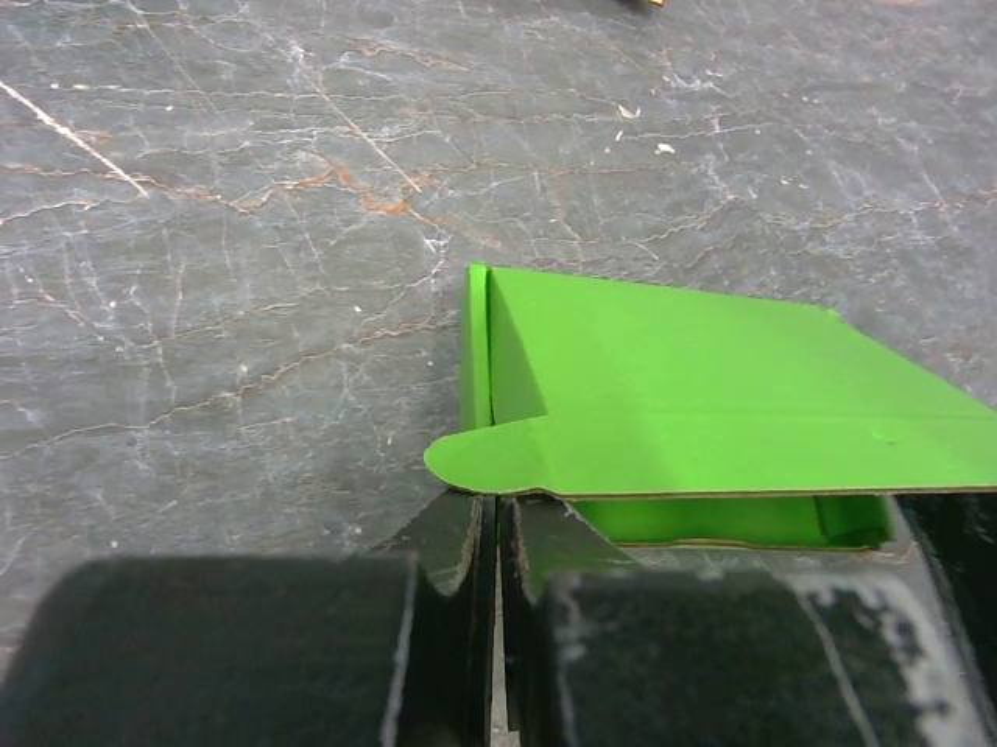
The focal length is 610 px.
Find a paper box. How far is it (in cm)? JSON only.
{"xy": [701, 374], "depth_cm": 14.3}
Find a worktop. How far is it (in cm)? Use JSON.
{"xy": [234, 234], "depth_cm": 19.4}
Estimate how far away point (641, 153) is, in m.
0.271
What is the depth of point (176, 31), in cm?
22.5
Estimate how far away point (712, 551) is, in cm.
17.9
